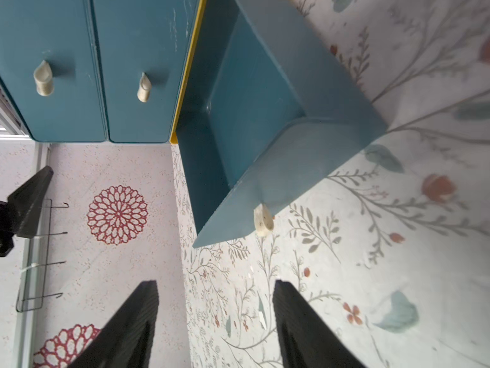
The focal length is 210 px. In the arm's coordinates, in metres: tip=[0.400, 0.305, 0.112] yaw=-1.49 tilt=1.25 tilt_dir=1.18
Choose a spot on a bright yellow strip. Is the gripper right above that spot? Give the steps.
Bright yellow strip: at (188, 66)
Spot straight below the gripper: (364, 263)
Gap right in the image ≈ -0.114 m
Gap up in the image ≈ 0.144 m
Image right, in the arm's axes = (cos(yaw), sin(yaw)) = (cos(-1.49), sin(-1.49)) = (0.081, -0.997)
Image up, in the arm's axes = (-sin(yaw), cos(yaw)) = (0.997, 0.081)
Move = gap right × image right + gap up × image up = -0.114 × (0.081, -0.997) + 0.144 × (0.997, 0.081) = (0.134, 0.125) m
Target = tip + move = (0.400, 0.305) + (0.134, 0.125) = (0.534, 0.430) m
Distance to move = √(0.134² + 0.125²) = 0.183 m
Lined up (within 0.02 m)? 0.183 ≥ 0.02, so no
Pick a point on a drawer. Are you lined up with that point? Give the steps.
Drawer: at (29, 25)
Spot straight below the gripper: (364, 263)
Gap right in the image ≈ -0.096 m
Gap up in the image ≈ 0.143 m
Image right, in the arm's axes = (cos(yaw), sin(yaw)) = (cos(-1.49), sin(-1.49)) = (0.081, -0.997)
Image up, in the arm's axes = (-sin(yaw), cos(yaw)) = (0.997, 0.081)
Move = gap right × image right + gap up × image up = -0.096 × (0.081, -0.997) + 0.143 × (0.997, 0.081) = (0.135, 0.107) m
Target = tip + move = (0.400, 0.305) + (0.135, 0.107) = (0.535, 0.412) m
Distance to move = √(0.135² + 0.107²) = 0.172 m
Lined up (within 0.02 m)? 0.172 ≥ 0.02, so no
